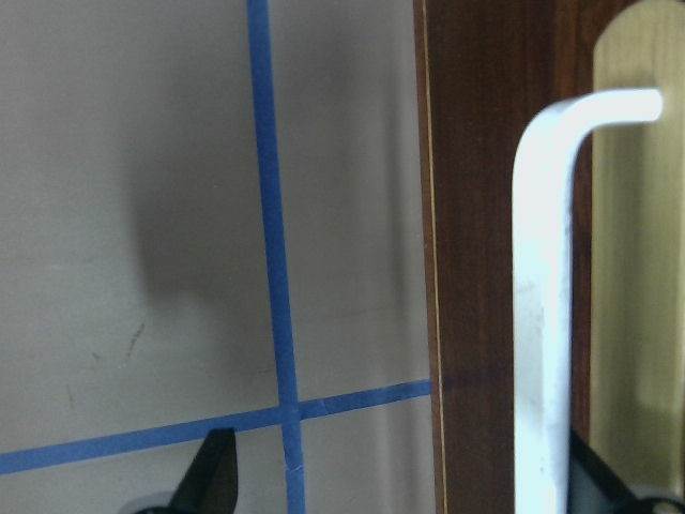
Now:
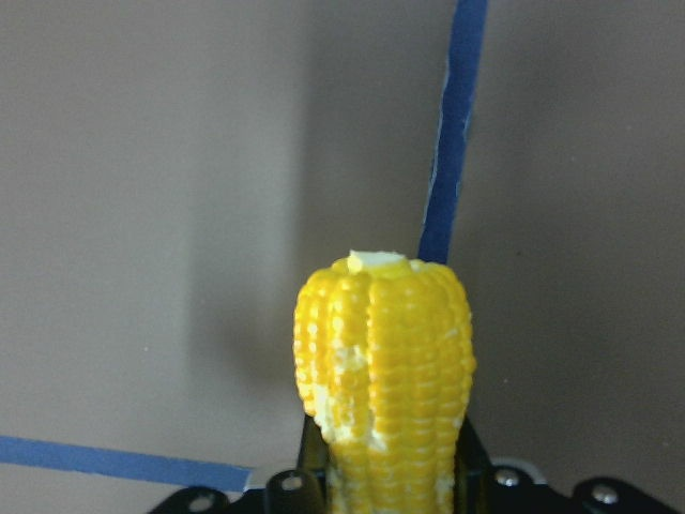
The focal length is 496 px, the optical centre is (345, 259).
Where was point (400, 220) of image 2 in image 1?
out of view
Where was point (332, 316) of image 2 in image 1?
out of view
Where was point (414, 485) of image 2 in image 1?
out of view
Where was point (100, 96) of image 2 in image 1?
out of view
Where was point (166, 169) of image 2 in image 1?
out of view
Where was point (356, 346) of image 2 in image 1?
out of view
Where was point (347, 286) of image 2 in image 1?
out of view
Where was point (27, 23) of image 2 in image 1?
out of view
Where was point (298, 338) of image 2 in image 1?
out of view
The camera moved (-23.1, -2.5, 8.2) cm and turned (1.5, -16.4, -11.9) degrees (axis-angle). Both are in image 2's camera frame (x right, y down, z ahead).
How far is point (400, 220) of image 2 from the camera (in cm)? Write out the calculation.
In image 1: out of view, so can't triangulate
Depth by eye ≈ 16.2 cm
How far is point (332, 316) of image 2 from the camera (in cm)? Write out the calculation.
In image 1: out of view, so can't triangulate
Depth by eye ≈ 12.3 cm
